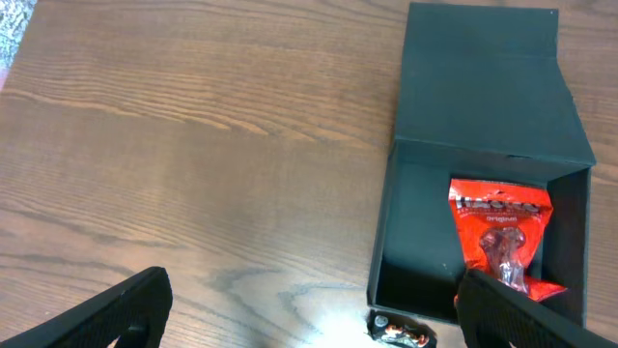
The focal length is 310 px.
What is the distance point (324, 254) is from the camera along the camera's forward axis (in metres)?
0.414

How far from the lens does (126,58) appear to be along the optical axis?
1.740ft

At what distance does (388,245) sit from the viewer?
0.403 m

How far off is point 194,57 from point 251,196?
25.4 cm

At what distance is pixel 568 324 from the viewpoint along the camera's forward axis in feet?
0.202

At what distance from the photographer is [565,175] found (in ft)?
1.136

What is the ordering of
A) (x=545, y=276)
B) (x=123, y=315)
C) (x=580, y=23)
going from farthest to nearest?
(x=580, y=23), (x=545, y=276), (x=123, y=315)

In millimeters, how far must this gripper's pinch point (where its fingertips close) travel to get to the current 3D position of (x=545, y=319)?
58

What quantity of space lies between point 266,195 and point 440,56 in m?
0.314

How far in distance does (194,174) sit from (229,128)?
86 millimetres

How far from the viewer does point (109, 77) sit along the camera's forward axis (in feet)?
1.733

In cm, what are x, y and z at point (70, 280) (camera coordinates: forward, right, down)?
(46.5, -35.9, 15.9)

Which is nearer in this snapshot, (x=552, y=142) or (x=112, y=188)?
(x=552, y=142)

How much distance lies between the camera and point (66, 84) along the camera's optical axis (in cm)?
54.0

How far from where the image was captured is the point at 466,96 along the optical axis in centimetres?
38.3

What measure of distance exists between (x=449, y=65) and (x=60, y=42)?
0.664 meters

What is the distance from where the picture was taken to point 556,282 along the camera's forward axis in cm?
33.4

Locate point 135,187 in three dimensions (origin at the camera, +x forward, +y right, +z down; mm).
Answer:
(478, -269, 19)

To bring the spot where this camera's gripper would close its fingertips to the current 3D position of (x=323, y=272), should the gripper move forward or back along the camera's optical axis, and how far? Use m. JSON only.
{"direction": "forward", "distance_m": 0.314}

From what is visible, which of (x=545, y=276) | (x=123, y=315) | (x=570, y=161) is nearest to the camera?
(x=123, y=315)

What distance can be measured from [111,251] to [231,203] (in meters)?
0.198

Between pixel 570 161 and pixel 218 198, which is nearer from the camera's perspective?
pixel 570 161

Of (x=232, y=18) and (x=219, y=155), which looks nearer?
(x=219, y=155)

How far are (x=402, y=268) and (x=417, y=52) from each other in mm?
299

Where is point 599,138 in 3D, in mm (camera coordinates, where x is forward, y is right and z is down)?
(389, 362, -45)

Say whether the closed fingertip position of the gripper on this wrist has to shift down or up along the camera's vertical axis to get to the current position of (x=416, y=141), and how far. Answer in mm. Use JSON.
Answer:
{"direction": "up", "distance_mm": 70}

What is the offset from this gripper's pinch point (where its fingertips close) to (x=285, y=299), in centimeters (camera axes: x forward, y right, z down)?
(31.5, -3.2, 13.0)
